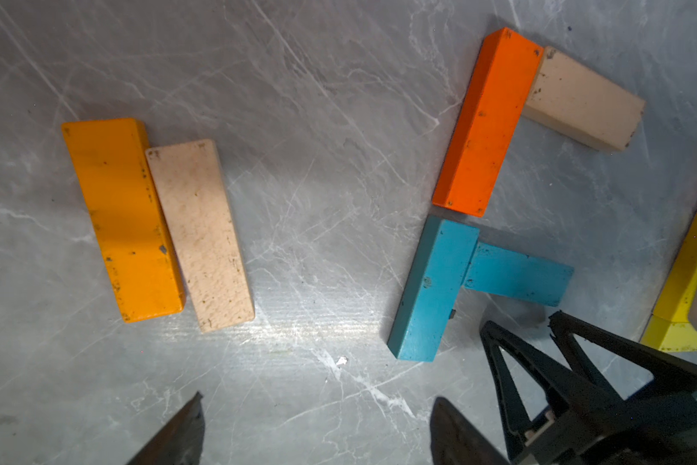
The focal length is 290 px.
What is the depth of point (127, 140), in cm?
12.3
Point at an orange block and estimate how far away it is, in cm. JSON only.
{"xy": [510, 56], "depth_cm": 15.2}
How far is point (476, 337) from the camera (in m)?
0.221
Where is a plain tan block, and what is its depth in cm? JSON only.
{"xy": [184, 165], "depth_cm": 13.1}
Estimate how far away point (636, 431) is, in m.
0.131
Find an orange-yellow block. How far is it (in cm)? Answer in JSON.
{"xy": [107, 145], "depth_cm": 12.2}
